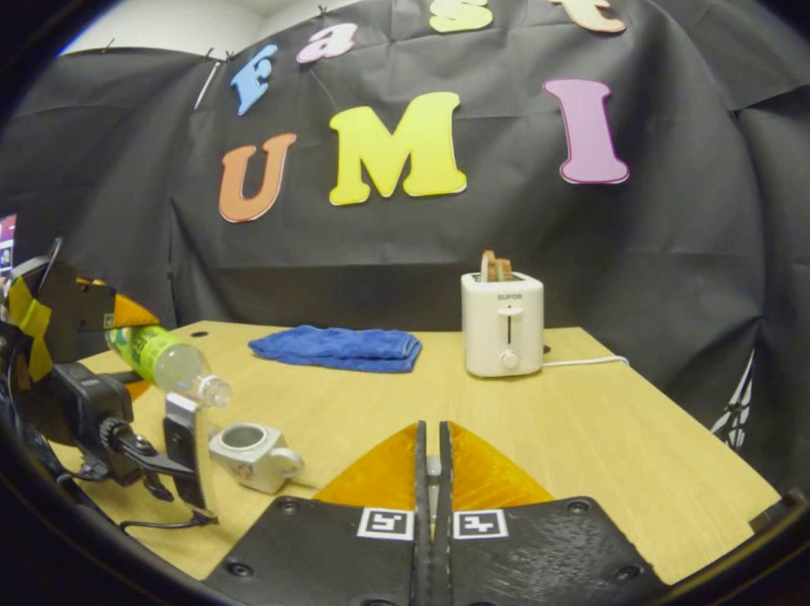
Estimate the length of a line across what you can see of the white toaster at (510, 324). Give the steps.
Physical span: about 12.6 cm
Edge pixels: (462, 324), (542, 324)
Span in the image = 542 - 462 = 80 px
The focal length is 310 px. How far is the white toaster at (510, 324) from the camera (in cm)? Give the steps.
Depth = focal length * physical span / span in the image = 310 * 12.6 / 80 = 48.8 cm
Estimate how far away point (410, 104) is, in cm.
69.3
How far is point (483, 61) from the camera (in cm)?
63.6
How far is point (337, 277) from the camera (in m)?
0.770
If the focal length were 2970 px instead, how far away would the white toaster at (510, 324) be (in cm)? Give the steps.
Depth = focal length * physical span / span in the image = 2970 * 12.6 / 80 = 467.8 cm
